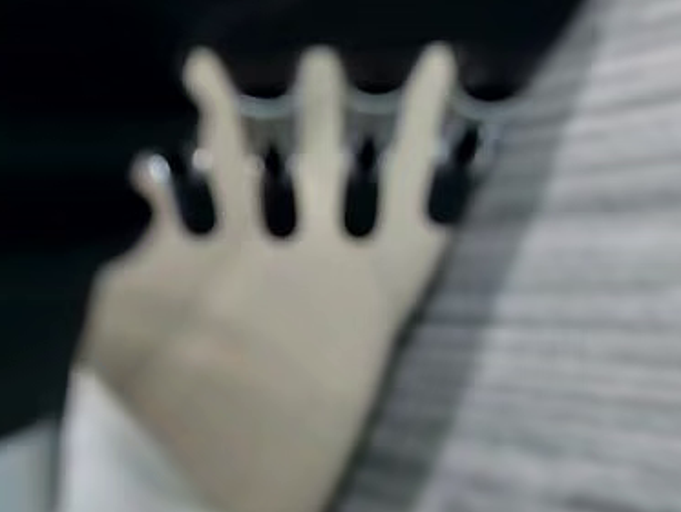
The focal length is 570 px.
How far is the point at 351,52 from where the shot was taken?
8.4 cm

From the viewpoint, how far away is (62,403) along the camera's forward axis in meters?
0.13

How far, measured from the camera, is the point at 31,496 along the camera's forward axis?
13.5 cm

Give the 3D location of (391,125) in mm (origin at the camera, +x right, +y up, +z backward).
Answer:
(11, 29, -135)

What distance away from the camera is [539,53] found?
8.5cm

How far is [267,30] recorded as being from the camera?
0.259ft

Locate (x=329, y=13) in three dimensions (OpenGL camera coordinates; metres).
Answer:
(-0.001, 0.030, -0.078)

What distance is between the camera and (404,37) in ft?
0.27

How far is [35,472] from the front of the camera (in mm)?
132

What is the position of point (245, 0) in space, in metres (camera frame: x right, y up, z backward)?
(-0.012, 0.031, -0.077)

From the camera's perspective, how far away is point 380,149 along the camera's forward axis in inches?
5.62

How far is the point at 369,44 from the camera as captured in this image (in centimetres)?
8.2
